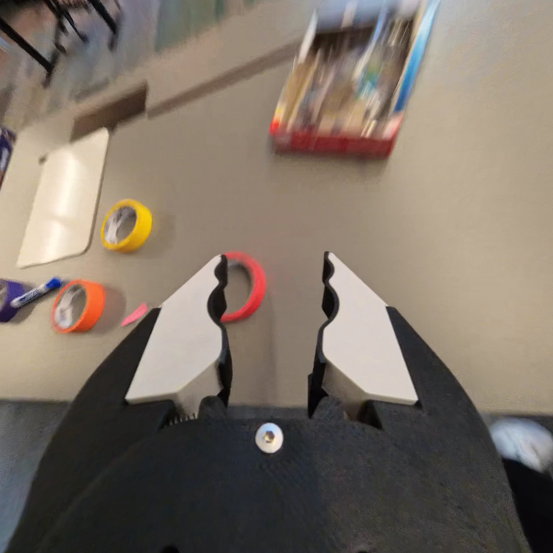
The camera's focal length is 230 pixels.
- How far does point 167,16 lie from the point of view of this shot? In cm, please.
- 215.1 centimetres
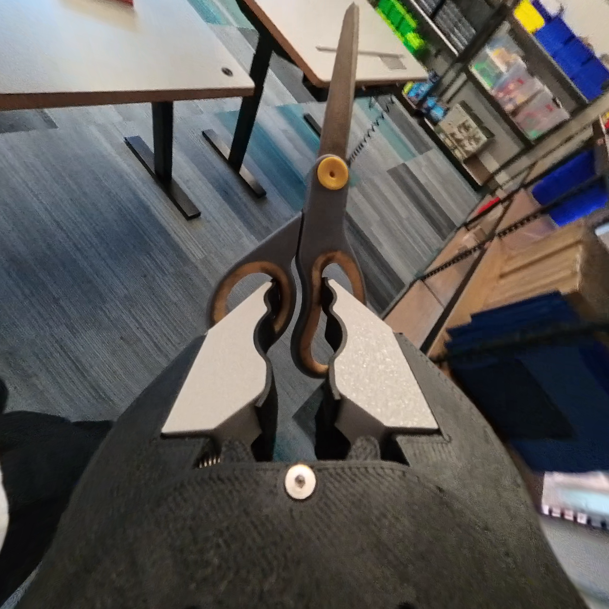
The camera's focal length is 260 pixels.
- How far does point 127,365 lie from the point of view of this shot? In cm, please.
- 102.8 centimetres
